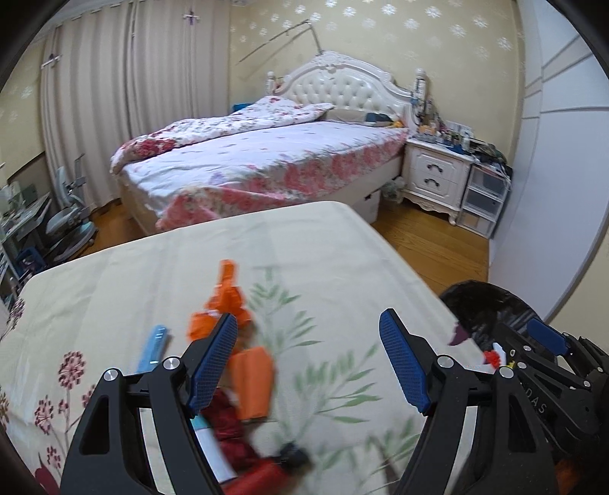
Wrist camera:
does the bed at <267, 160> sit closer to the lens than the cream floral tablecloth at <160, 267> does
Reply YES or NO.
NO
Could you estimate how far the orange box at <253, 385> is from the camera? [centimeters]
The depth is 15.3 cm.
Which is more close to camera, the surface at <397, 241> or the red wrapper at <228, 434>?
The red wrapper at <228, 434> is closer.
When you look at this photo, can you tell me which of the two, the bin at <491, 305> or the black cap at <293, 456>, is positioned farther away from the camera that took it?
That would be the bin.
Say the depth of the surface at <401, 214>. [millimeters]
1680 mm.
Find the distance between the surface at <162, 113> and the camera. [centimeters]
About 195.0 cm.
